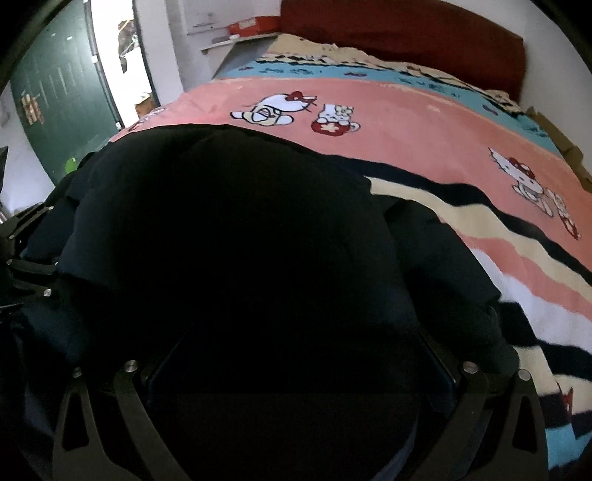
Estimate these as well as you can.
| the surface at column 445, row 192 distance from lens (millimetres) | 256 |
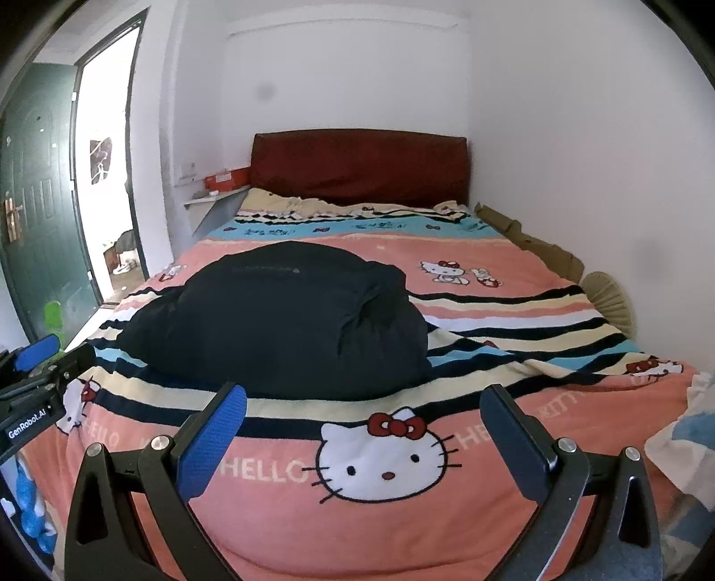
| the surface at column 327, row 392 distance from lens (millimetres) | 365 |
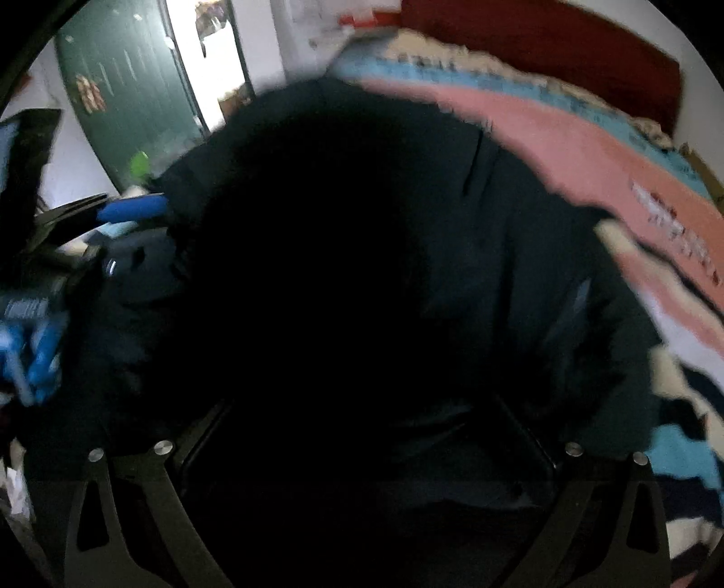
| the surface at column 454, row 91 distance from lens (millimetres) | 592 |
